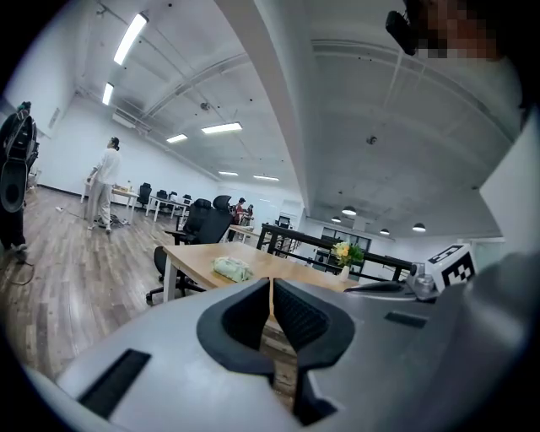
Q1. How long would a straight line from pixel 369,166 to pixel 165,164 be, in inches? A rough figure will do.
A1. 285

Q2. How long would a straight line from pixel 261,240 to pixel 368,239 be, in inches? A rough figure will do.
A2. 258

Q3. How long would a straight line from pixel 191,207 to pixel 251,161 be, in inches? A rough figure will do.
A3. 162

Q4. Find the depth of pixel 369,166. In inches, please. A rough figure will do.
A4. 122

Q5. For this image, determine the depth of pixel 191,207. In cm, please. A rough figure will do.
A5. 231

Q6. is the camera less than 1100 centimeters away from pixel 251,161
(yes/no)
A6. yes

